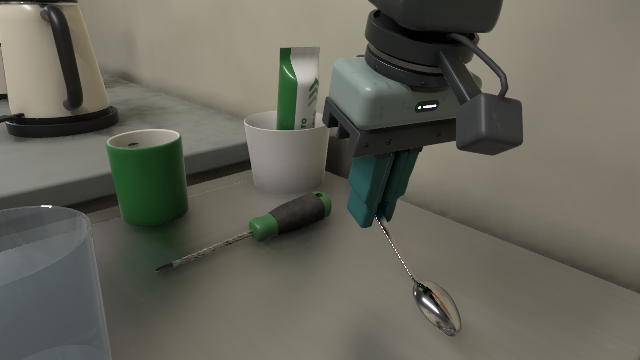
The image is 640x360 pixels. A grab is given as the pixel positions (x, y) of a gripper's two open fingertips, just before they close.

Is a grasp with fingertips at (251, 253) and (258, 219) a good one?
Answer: Yes

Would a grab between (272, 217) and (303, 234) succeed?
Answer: Yes

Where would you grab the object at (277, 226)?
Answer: [[242, 230], [263, 247]]

